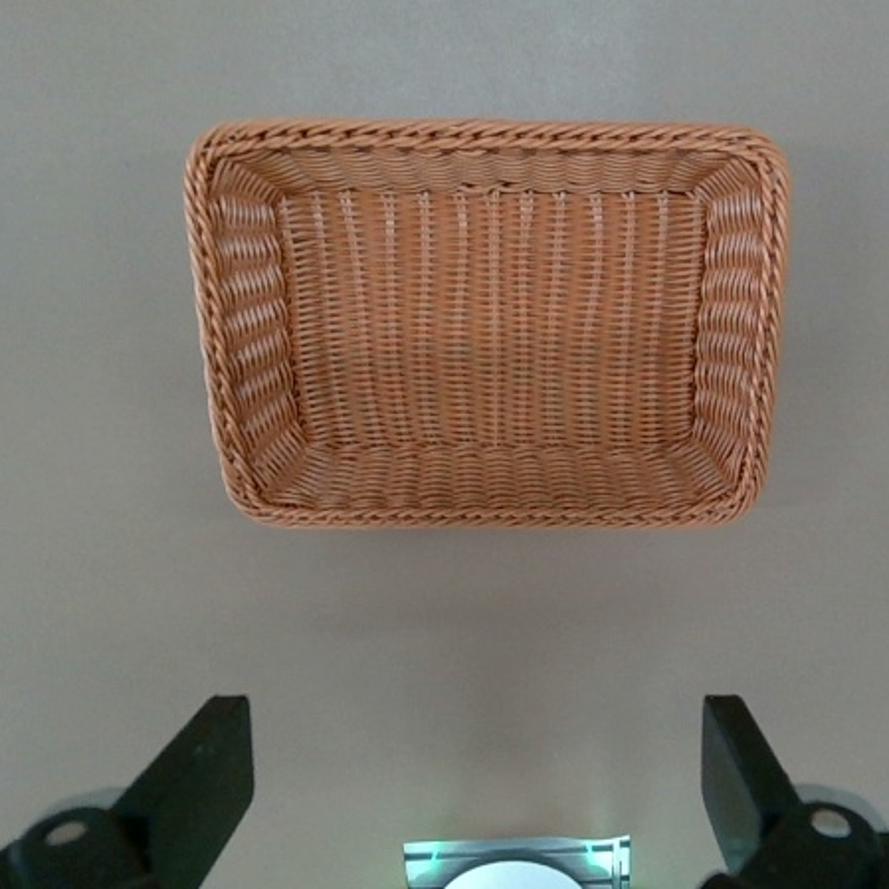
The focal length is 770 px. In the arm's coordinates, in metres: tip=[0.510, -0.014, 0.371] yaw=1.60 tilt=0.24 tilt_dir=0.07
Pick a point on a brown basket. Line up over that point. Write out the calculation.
Brown basket: pixel (484, 323)
Where the gripper would land: (505, 336)
Error right in the picture ≈ -0.014 m
Error up in the picture ≈ 0.008 m
Picture right, in the arm's axes = (cos(yaw), sin(yaw)) = (cos(1.60), sin(1.60)) = (-0.029, 1.000)
Picture up, in the arm's axes = (-sin(yaw), cos(yaw)) = (-1.000, -0.029)
Move = error right × picture right + error up × picture up = -0.014 × (-0.029, 1.000) + 0.008 × (-1.000, -0.029) = (-0.008, -0.014) m
Goal = tip + move = (0.510, -0.014) + (-0.008, -0.014) = (0.502, -0.028) m
Distance to move = √((-0.008)² + (-0.014)²) = 0.016 m
Already lined up (within 0.02 m)? 0.016 < 0.02, so yes
